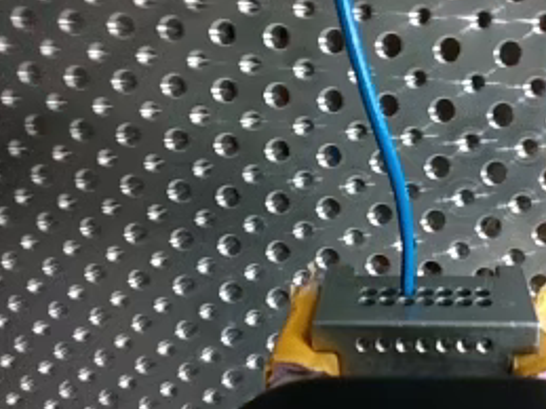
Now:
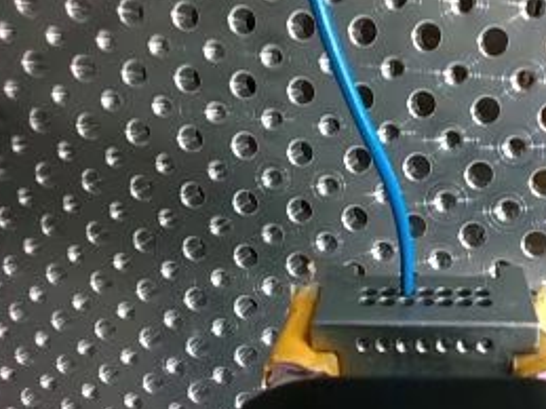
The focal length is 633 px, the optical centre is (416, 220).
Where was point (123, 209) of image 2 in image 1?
[161, 210]
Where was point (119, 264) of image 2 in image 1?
[158, 262]
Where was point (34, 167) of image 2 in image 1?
[75, 174]
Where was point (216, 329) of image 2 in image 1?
[251, 319]
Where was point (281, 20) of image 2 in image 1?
[313, 36]
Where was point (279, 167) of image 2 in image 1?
[308, 169]
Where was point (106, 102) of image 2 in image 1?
[146, 112]
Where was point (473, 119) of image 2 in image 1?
[489, 123]
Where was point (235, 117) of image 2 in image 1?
[268, 124]
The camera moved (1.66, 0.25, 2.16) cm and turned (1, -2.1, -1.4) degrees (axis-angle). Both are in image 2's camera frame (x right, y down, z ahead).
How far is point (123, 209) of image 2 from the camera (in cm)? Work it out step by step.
Match in image 1: (161, 210)
Lens distortion: small
With the camera's turn undone = (161, 210) rotated by (-1, 2.1, 1.4) degrees = (188, 215)
Disparity in x = 188 − 123 = 65 px
Pixels from centre = 188 − 416 = -228 px
Depth = (focal length × move right − pixels from centre × move ahead) / disparity = (633 × 1.66 − (-228) × 2.16) / 65 = (1050.78 − (-492.48)) / 65 = 1543.26 / 65 = 23.7 cm
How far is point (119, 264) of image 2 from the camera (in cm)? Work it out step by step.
Match in image 1: (158, 262)
Lens distortion: small
With the camera's turn undone = (158, 262) rotated by (-1, 2.1, 1.4) degrees = (183, 266)
Disparity in x = 183 − 119 = 64 px
Pixels from centre = 183 − 416 = -233 px
Depth = (focal length × move right − pixels from centre × move ahead) / disparity = (633 × 1.66 − (-233) × 2.16) / 64 = (1050.78 − (-503.28)) / 64 = 1554.06 / 64 = 24.3 cm
